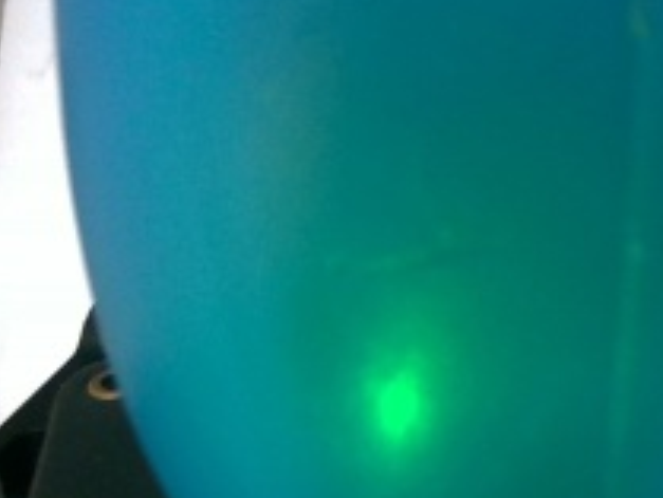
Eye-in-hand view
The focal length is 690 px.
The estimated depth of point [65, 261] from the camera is thirty centimetres.
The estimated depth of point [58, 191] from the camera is thirty-one centimetres.
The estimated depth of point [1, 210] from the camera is thirty-one centimetres.
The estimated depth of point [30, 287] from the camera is twenty-nine centimetres.
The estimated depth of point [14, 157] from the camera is thirty-two centimetres.
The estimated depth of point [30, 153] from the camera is thirty-two centimetres.
